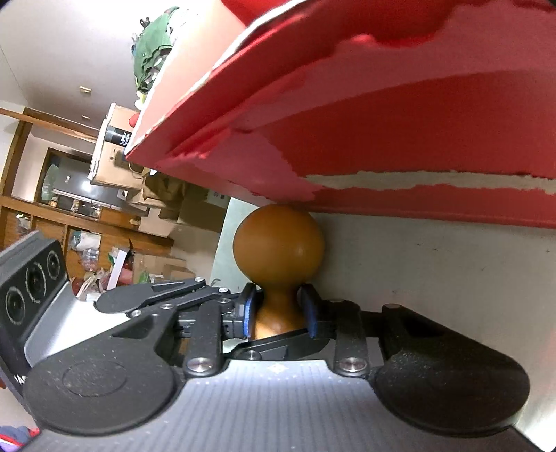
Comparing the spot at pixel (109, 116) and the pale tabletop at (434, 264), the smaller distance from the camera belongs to the pale tabletop at (434, 264).
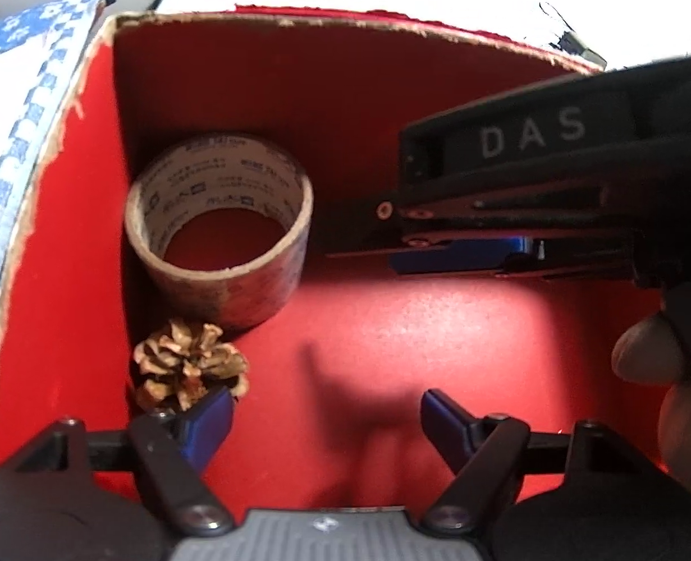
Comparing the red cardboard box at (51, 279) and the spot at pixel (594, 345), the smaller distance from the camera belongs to the red cardboard box at (51, 279).
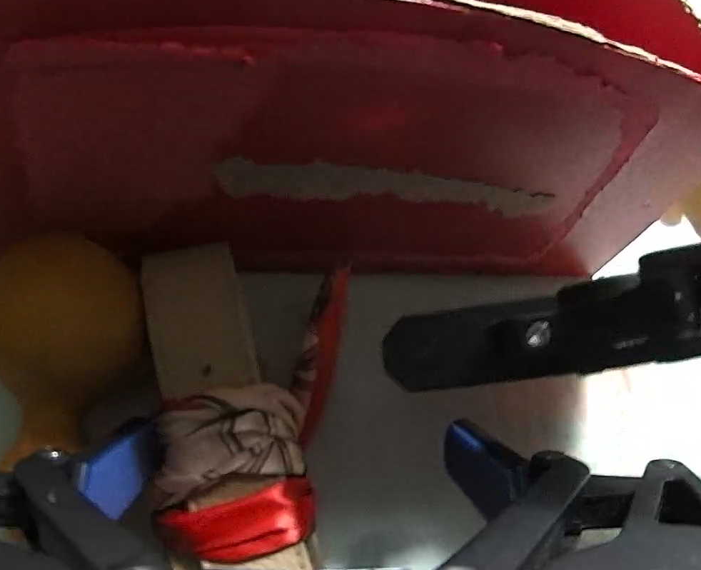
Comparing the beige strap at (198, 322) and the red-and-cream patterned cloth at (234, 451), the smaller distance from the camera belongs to the red-and-cream patterned cloth.
